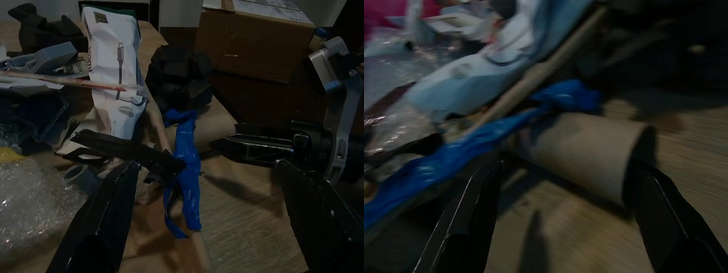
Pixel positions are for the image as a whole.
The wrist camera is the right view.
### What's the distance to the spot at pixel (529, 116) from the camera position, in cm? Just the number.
13.4

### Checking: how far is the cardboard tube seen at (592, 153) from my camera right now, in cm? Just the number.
10.8

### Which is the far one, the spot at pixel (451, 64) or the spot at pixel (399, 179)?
spot at pixel (451, 64)

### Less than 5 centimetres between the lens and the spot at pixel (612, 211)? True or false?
False.

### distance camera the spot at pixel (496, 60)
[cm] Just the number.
15.9

